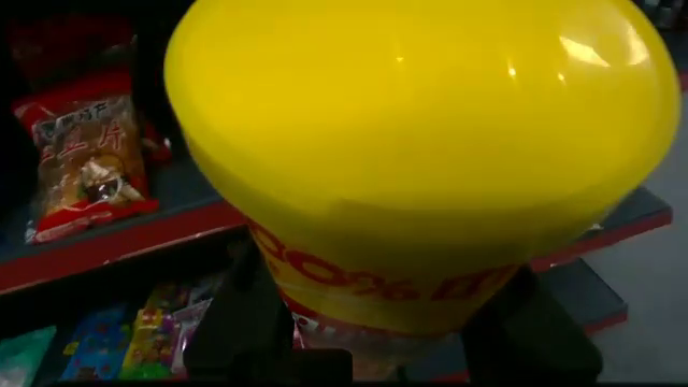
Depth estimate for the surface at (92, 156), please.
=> The depth is 52.5 cm.
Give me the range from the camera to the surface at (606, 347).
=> Roughly 110.4 cm.
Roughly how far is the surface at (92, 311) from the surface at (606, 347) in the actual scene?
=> The distance is about 150.4 cm.
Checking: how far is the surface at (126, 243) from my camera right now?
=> That's 50.7 cm.
